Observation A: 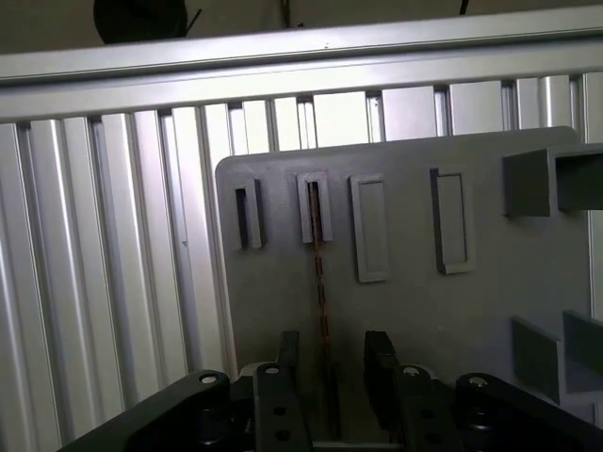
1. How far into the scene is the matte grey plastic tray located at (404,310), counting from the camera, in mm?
Estimated at 212 millimetres.
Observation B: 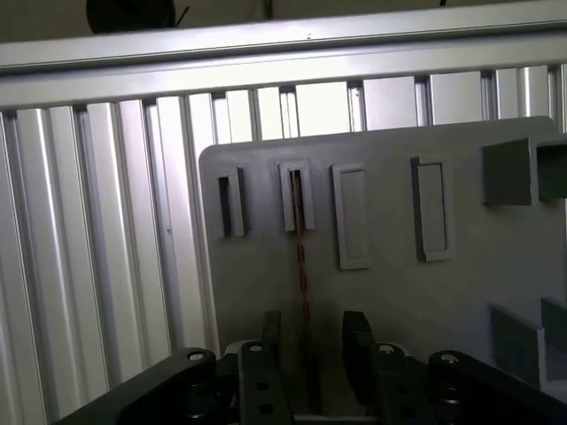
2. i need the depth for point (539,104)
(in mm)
Roughly 205 millimetres.
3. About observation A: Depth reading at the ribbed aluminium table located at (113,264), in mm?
The depth is 215 millimetres.
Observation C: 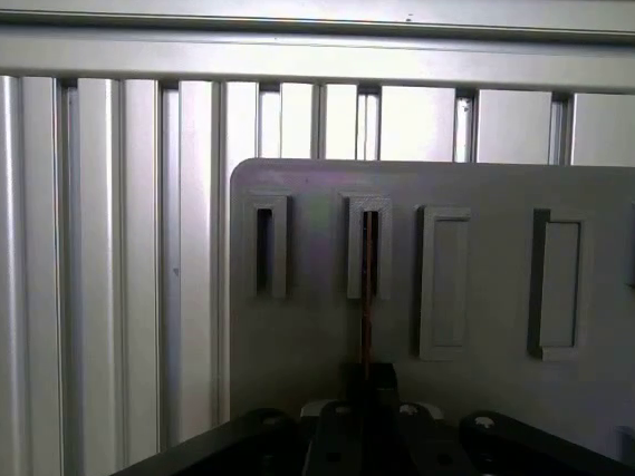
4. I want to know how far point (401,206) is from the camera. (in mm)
The camera is 168 millimetres from point (401,206).
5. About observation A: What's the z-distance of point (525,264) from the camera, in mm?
About 213 millimetres.
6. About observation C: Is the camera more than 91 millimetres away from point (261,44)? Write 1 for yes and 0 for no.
1
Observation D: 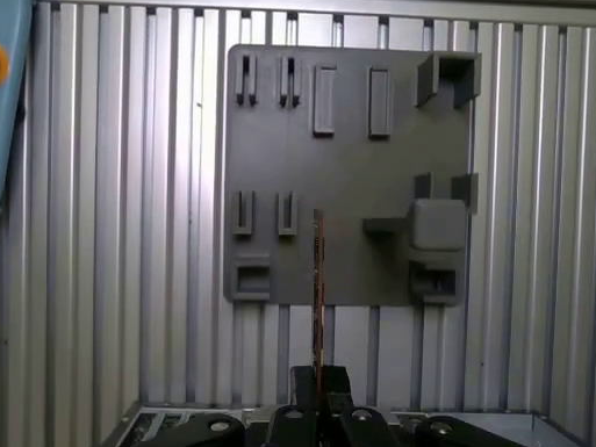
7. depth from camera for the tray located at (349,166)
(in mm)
Roughly 391 millimetres from the viewpoint.
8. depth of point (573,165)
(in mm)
It's about 414 millimetres away.
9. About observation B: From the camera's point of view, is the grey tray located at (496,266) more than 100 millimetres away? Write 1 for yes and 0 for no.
1
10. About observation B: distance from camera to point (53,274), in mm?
Its depth is about 204 millimetres.
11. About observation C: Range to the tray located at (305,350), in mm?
173 millimetres from the camera.
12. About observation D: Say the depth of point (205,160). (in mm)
Its depth is about 389 millimetres.
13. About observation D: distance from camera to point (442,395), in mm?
The camera is 402 millimetres from point (442,395).
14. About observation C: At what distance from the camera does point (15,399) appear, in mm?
It's 182 millimetres away.
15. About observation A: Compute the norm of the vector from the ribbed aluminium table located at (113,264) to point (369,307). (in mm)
Approximately 150 millimetres.
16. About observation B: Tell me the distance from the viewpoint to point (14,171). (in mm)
Around 200 millimetres.
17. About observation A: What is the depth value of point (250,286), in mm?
Estimated at 209 millimetres.
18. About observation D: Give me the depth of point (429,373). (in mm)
It's 402 millimetres away.
